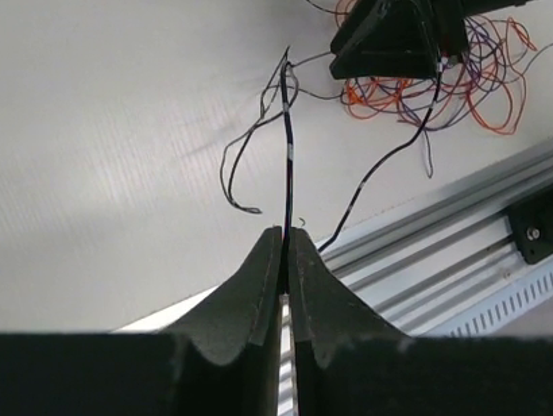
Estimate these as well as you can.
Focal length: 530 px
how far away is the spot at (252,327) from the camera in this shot 3.1 inches
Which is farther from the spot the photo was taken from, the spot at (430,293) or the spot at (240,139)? the spot at (430,293)
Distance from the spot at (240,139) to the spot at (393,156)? 6.1 inches
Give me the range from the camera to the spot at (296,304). 3.6 inches
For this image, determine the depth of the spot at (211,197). 17.3 inches
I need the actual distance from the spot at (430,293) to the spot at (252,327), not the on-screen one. 18.9 inches
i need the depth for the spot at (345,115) 19.1 inches
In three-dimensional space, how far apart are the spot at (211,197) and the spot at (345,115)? 5.8 inches
